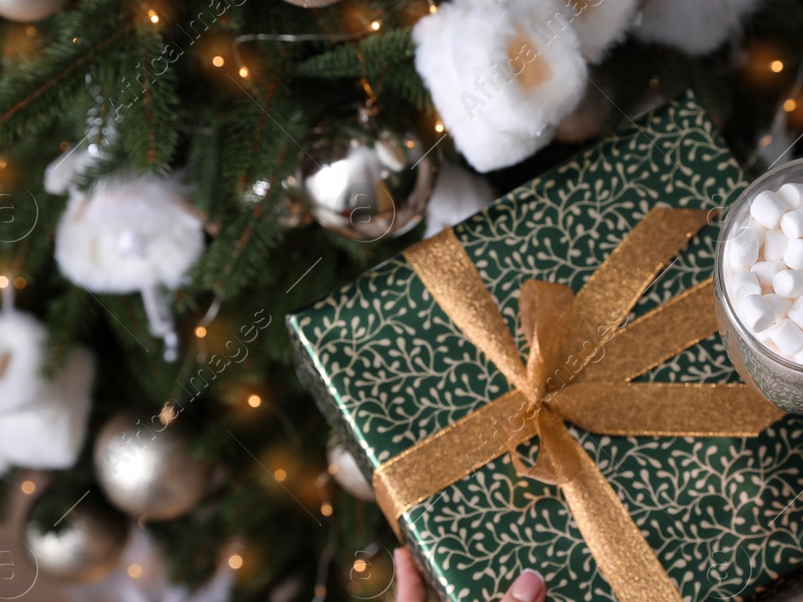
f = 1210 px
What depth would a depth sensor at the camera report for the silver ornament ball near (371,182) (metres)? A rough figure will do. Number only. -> 0.58
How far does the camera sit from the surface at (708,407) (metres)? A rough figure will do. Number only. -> 0.58
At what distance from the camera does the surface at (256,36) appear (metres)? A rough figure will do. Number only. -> 0.59
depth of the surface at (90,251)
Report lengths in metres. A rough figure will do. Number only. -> 0.62
